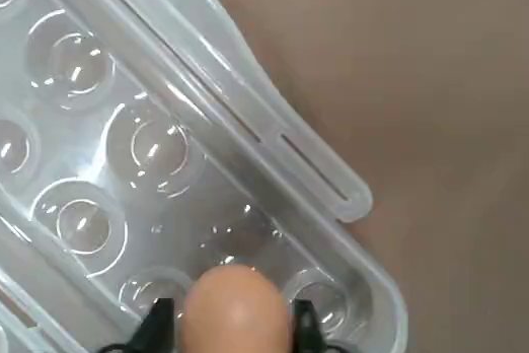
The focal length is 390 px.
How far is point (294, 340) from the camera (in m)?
0.135
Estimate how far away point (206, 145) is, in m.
0.162
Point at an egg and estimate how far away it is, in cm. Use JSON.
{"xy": [235, 329], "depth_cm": 12.7}
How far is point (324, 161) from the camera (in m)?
0.142
